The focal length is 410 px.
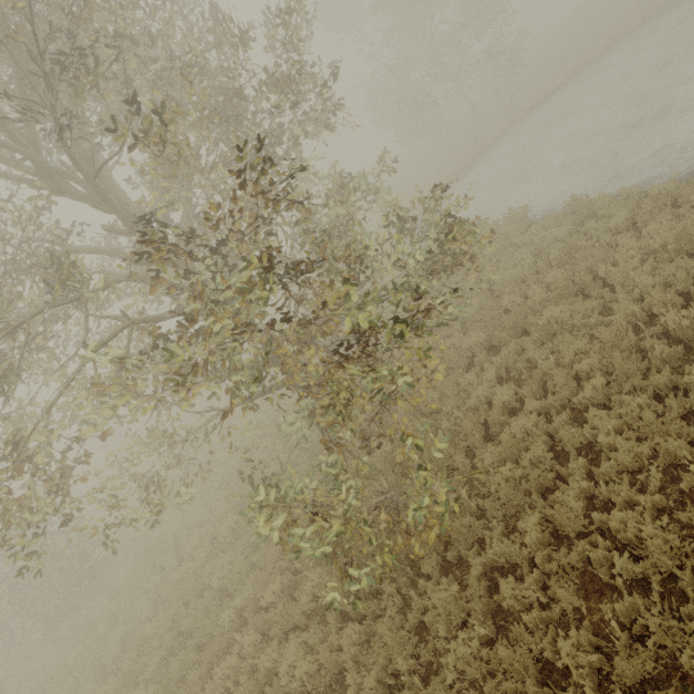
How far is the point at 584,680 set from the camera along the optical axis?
4.65 m

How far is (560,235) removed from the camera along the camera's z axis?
1137 cm

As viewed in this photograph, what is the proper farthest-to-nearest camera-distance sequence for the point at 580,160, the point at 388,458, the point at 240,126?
the point at 580,160, the point at 388,458, the point at 240,126

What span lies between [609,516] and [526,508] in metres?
1.35

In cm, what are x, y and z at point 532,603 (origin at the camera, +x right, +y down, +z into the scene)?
(263, 361, 574)

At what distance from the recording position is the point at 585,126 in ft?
57.0

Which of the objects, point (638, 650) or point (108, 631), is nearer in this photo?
point (638, 650)

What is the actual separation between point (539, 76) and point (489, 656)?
33.0 metres

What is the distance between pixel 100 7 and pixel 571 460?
11.1 m

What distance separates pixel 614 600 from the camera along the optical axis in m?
5.09

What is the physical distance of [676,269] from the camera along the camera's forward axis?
7.86 meters

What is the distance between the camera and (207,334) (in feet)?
16.4

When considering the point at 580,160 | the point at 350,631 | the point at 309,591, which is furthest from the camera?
the point at 580,160

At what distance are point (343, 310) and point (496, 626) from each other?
516cm

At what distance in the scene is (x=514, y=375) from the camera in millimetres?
9186

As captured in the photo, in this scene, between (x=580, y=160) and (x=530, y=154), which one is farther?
(x=530, y=154)

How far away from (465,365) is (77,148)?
9.33 metres

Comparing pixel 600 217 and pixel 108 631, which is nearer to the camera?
pixel 600 217

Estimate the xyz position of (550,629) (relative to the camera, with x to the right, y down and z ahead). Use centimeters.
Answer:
(258, 355, 512)

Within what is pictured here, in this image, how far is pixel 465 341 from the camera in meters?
10.6

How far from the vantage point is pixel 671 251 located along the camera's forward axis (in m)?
8.36
